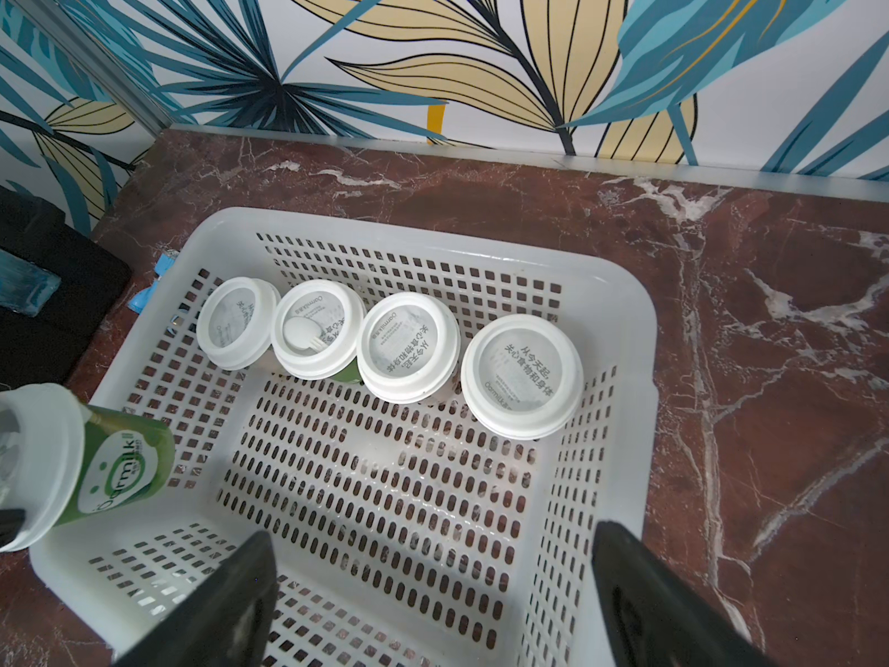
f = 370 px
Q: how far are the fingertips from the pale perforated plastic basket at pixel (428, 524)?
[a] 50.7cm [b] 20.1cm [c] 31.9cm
b
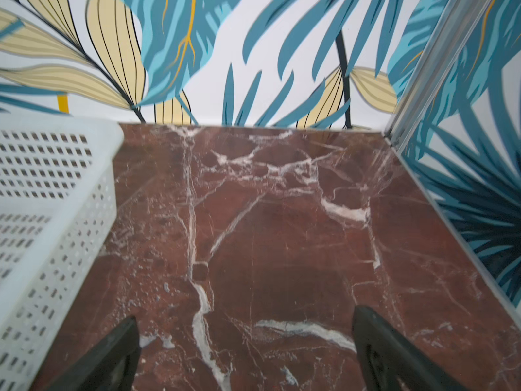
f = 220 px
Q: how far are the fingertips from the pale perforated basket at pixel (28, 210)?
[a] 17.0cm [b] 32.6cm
b
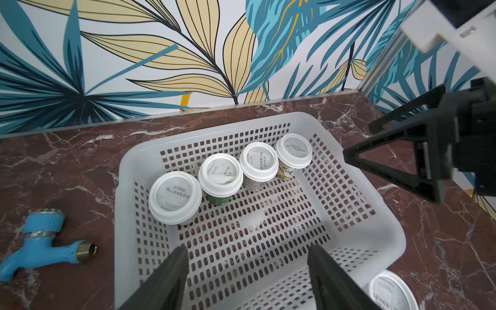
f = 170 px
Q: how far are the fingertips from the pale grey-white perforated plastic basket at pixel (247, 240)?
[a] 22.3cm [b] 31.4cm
a
